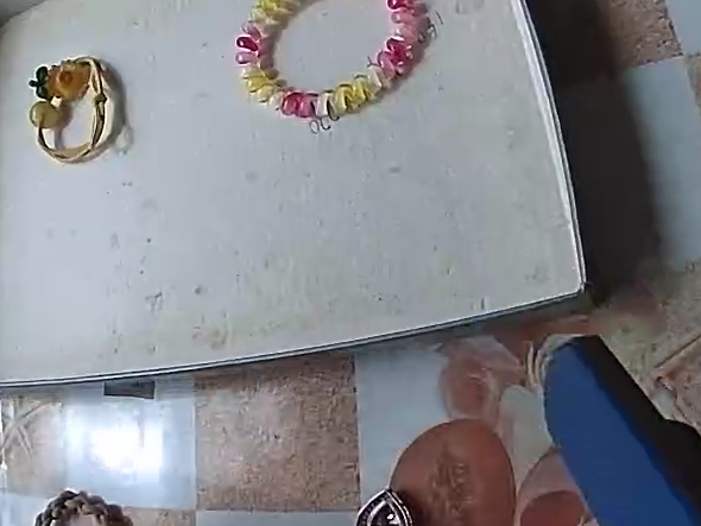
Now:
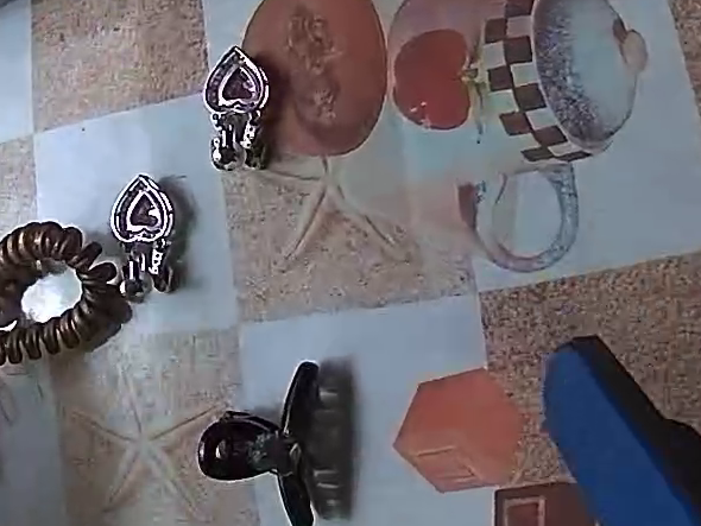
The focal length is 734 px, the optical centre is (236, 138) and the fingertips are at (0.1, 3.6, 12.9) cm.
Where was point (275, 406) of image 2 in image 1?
out of view
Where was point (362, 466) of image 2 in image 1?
out of view
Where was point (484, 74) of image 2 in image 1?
out of view
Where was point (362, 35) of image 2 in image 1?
[498, 487]
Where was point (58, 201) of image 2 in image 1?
out of view
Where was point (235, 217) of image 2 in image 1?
out of view
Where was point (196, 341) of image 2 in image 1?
out of view
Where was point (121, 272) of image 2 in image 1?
out of view
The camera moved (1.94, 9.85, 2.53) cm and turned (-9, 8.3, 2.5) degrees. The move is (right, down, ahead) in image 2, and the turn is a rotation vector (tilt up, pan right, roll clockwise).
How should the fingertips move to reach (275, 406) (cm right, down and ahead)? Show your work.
Match in image 1: out of view, so can't triangulate
Depth by eye ≈ 18.4 cm
Right of the camera ≈ 1.0 cm
Down from the camera ≈ 7.1 cm
From the fingertips = (right, down, depth) - fingertips = (1.0, 7.1, 18.4) - (0.1, 3.6, 12.9) = (0.9, 3.5, 5.5) cm
Between the fingers? no
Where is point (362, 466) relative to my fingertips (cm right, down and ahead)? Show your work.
Match in image 1: out of view, so can't triangulate
Depth by eye ≈ 17.1 cm
Right of the camera ≈ 3.2 cm
Down from the camera ≈ 8.3 cm
From the fingertips = (right, down, depth) - fingertips = (3.2, 8.3, 17.1) - (0.1, 3.6, 12.9) = (3.1, 4.7, 4.2) cm
Between the fingers? no
